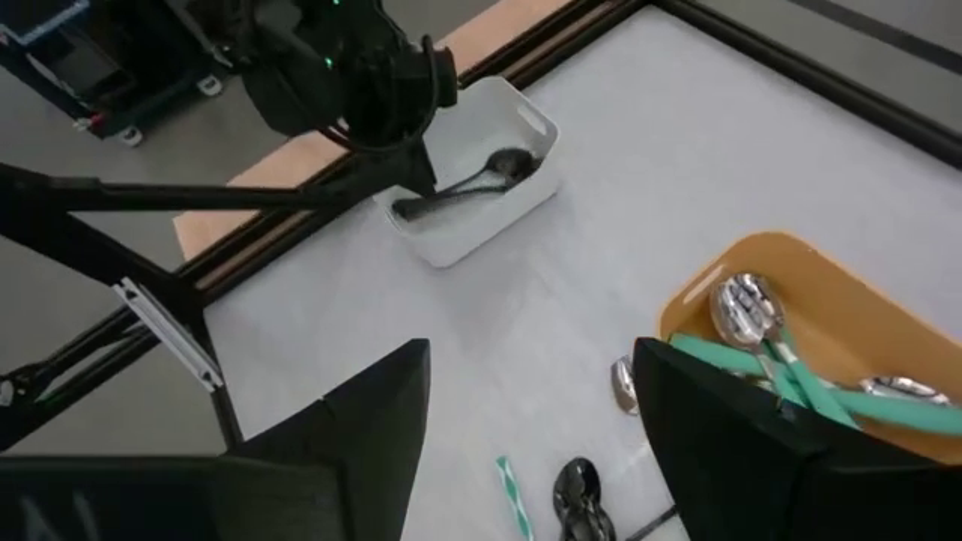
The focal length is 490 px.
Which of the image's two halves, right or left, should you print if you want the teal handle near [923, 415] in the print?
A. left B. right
B.
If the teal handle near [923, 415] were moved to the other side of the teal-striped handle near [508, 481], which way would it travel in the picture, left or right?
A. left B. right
A.
